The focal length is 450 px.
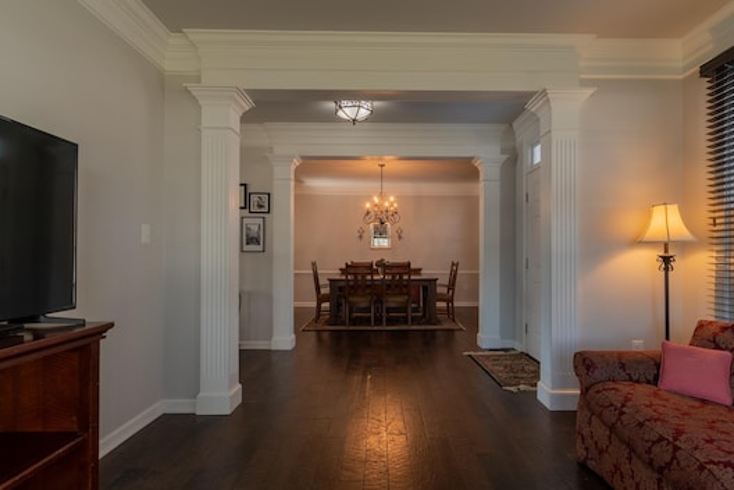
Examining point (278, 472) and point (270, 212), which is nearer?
point (278, 472)

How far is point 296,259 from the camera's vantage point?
32.1 ft

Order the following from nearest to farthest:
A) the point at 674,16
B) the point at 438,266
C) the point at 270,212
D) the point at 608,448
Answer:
the point at 608,448 < the point at 674,16 < the point at 270,212 < the point at 438,266

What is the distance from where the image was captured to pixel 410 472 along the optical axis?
2.30 metres

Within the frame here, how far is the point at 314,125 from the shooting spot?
5.31 meters

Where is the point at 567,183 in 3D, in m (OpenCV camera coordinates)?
(1.49, -0.46, 3.25)

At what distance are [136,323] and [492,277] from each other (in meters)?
3.89

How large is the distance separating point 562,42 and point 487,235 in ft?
8.65

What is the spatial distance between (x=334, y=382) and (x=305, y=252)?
236 inches

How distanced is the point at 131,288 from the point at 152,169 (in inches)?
33.7

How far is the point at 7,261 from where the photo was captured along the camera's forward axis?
152 centimetres

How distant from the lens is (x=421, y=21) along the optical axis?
3013mm

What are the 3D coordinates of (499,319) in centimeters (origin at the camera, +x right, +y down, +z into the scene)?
(164, 92, 539)

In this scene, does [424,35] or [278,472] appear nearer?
[278,472]

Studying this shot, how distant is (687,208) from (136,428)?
4.12m

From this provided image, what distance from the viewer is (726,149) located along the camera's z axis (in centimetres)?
282

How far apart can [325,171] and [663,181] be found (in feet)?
18.8

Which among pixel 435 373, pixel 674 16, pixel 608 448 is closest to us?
pixel 608 448

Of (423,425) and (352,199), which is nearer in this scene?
(423,425)

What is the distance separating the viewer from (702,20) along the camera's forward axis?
9.60 ft

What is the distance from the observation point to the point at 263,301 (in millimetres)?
5472

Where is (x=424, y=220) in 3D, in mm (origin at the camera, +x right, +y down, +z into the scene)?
(1268, -523, 9679)

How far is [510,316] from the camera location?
5410mm
